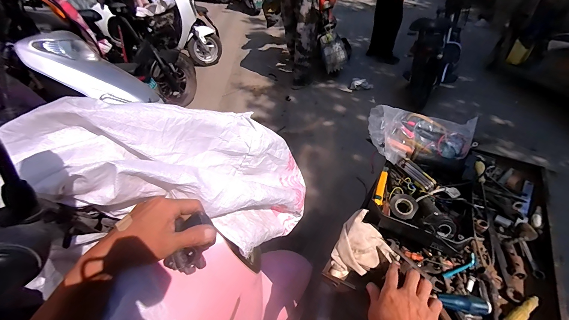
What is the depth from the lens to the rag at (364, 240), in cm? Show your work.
Edge pixels: (329, 273), (382, 237)
True size across the line of sight: about 13.7 cm
Size in the image = sqrt((382 - 329)^2 + (273 - 237)^2) = 64 px
Focal length: about 270 px
Distance from the camera = focal length * true size / size in the image = 270 * 13.7 / 64 = 57.8 cm
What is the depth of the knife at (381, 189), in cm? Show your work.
Edge pixels: (384, 167), (377, 205)
True size across the line of sight: about 9.6 cm
Size in the image = sqrt((384 - 377)^2 + (205 - 167)^2) = 39 px
Distance from the camera = focal length * true size / size in the image = 270 * 9.6 / 39 = 66.5 cm
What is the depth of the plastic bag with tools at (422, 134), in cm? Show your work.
Edge pixels: (368, 130), (471, 143)
True size across the line of sight: about 28.0 cm
Size in the image = sqrt((471 - 368)^2 + (143 - 130)^2) = 104 px
Distance from the camera = focal length * true size / size in the image = 270 * 28.0 / 104 = 72.7 cm
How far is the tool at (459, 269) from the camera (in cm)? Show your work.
Edge pixels: (444, 278), (475, 256)
True size across the line of sight: about 8.0 cm
Size in the image = sqrt((475 - 444)^2 + (278 - 256)^2) = 38 px
Distance from the camera = focal length * true size / size in the image = 270 * 8.0 / 38 = 56.8 cm
